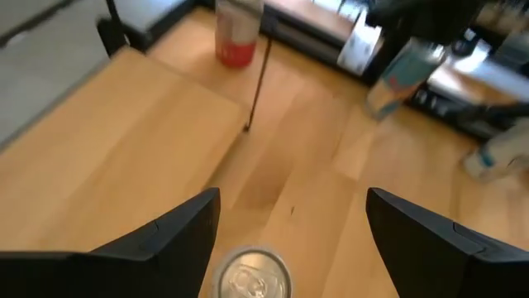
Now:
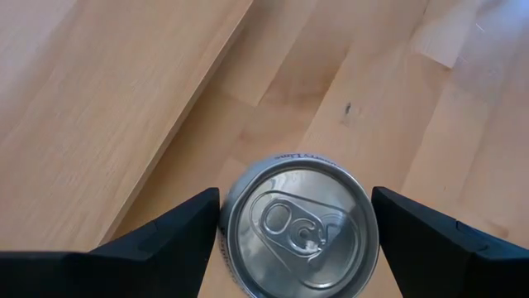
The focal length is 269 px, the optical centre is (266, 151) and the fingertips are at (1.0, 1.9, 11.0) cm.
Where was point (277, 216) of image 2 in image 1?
[242, 277]
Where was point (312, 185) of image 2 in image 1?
[261, 262]
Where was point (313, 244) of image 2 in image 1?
[259, 293]
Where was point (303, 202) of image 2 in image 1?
[256, 271]
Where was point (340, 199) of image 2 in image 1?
[275, 270]
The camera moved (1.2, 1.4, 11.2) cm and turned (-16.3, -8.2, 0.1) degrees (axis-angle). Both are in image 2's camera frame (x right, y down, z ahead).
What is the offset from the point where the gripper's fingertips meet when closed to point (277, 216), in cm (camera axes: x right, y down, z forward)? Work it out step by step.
Match in image 1: (242, 277)
Lens distortion: small, but the shift is too small to rely on once the turn is undone
Estimated depth ≈ 9.6 cm
Right of the camera = (x − centre x) × depth ÷ focal length = (277 − 266) × 9.6 ÷ 269 = 0.4 cm
Down from the camera = (y − centre y) × depth ÷ focal length = (216 − 151) × 9.6 ÷ 269 = 2.3 cm
Offset = (right, down, depth) − fingertips = (0.4, 2.3, 9.6) − (1.0, 1.9, 11.0) = (-0.6, 0.4, -1.4) cm
Between the fingers? yes
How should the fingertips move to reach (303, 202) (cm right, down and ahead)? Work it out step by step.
Match in image 1: (256, 271)
Lens distortion: small, but the shift is too small to rely on once the turn is undone
Estimated depth ≈ 9.8 cm
Right of the camera = (x − centre x) × depth ÷ focal length = (303 − 266) × 9.8 ÷ 269 = 1.3 cm
Down from the camera = (y − centre y) × depth ÷ focal length = (202 − 151) × 9.8 ÷ 269 = 1.9 cm
Offset = (right, down, depth) − fingertips = (1.3, 1.9, 9.8) − (1.0, 1.9, 11.0) = (0.3, 0.0, -1.2) cm
Between the fingers? yes
